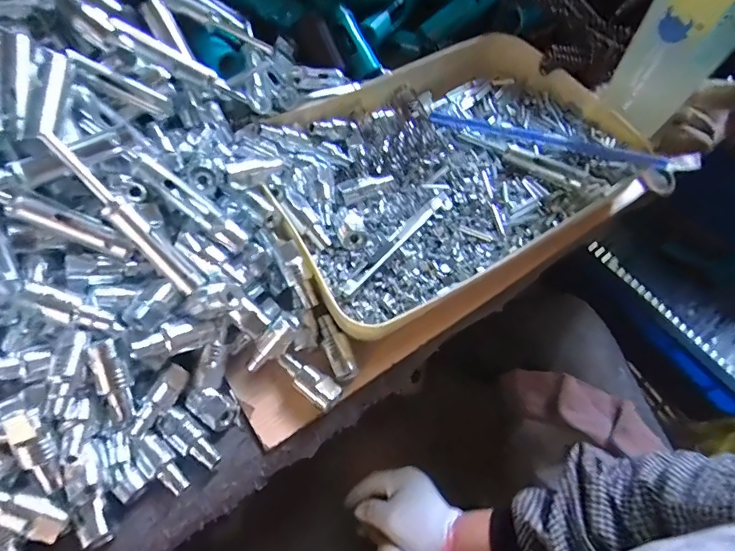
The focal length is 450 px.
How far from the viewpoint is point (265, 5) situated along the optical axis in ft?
1.513

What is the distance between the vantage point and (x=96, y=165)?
0.337 metres

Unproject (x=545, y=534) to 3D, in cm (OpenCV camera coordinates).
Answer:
(14.7, 21.4, 36.7)

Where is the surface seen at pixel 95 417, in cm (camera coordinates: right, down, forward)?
(-17.0, 8.9, 28.3)

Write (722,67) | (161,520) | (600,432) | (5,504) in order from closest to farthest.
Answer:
(5,504) → (161,520) → (600,432) → (722,67)

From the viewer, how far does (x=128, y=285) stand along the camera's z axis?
0.315m

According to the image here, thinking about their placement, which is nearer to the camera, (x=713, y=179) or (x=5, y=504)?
(x=5, y=504)

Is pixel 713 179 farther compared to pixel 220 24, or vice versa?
pixel 713 179

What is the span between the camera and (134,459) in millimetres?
297

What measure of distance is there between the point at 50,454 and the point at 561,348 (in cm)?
49.4

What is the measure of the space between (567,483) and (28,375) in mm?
414

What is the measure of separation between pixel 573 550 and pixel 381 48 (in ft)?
1.705

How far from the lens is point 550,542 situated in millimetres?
364

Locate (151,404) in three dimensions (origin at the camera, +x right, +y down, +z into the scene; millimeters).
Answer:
(-142, 85, 297)

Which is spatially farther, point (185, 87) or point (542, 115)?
point (542, 115)

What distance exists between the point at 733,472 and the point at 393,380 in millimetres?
230

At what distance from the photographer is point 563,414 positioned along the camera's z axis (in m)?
0.468

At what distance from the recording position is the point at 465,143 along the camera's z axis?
1.445ft

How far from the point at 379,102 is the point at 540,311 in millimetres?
301

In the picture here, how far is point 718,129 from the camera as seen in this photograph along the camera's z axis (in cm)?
46.6

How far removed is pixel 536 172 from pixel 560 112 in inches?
3.99

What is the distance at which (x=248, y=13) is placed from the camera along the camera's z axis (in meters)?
0.441

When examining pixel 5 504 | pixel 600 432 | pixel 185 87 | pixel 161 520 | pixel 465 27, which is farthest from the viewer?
pixel 465 27
